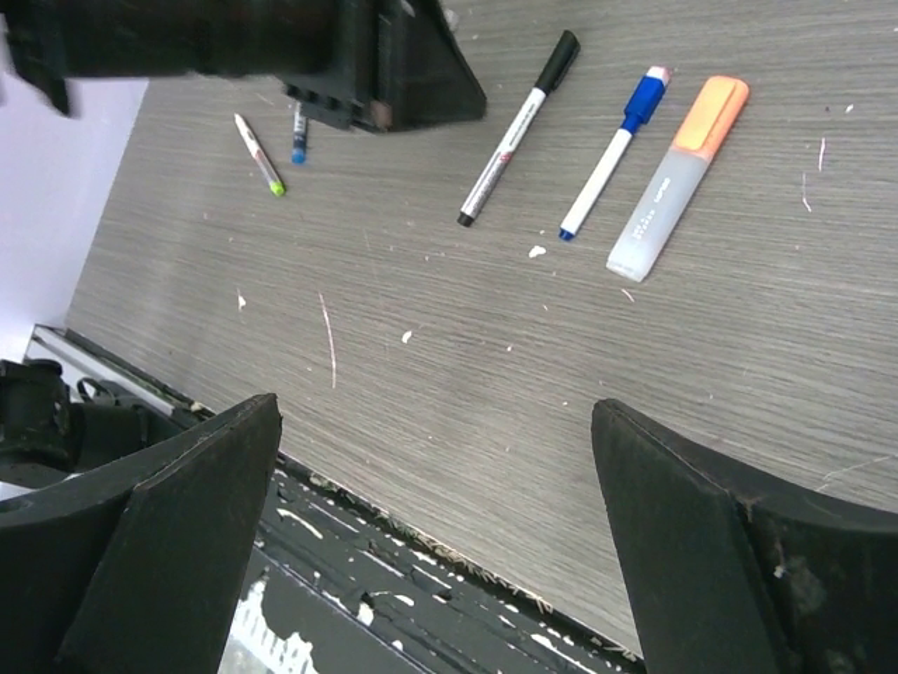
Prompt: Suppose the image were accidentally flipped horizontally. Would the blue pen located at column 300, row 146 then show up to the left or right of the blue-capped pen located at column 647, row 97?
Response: Right

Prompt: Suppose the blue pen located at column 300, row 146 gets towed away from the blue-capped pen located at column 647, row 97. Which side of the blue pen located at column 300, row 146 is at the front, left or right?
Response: Left

